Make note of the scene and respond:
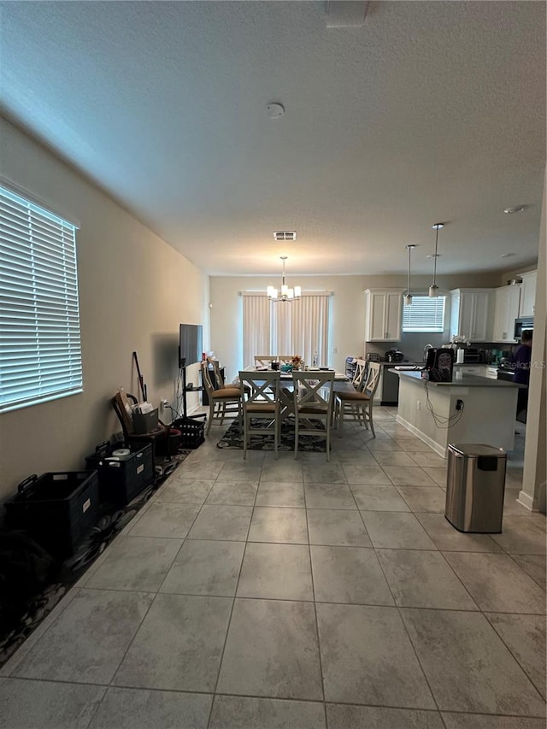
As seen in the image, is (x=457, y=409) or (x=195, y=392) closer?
(x=457, y=409)

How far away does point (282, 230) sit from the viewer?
3738 mm

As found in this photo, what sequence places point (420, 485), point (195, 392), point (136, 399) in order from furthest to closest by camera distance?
point (195, 392), point (136, 399), point (420, 485)

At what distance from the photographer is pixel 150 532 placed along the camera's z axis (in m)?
2.17

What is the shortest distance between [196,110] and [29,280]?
1.56 m

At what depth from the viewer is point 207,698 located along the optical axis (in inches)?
46.7

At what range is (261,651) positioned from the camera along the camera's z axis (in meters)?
1.36

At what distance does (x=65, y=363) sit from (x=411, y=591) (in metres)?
2.79

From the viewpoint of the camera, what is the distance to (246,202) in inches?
118

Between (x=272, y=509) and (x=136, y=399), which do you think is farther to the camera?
(x=136, y=399)

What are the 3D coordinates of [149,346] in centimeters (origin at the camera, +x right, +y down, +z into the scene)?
(-156, -22, 390)

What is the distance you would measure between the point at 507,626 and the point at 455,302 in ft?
19.9

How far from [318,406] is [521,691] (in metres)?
2.54

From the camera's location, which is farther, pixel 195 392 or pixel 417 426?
pixel 195 392

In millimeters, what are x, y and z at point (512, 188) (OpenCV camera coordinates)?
(2038, -1502, 2658)

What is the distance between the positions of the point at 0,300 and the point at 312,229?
10.0 feet

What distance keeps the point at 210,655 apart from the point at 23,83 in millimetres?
2933

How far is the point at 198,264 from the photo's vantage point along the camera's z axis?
5.63m

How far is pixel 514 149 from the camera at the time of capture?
211 centimetres

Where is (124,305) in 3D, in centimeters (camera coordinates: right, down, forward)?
(-158, -62, 329)

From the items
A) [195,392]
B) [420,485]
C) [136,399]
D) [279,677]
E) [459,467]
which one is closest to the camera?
[279,677]

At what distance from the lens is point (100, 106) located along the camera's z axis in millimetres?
1769

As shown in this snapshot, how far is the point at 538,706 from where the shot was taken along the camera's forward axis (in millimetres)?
1172
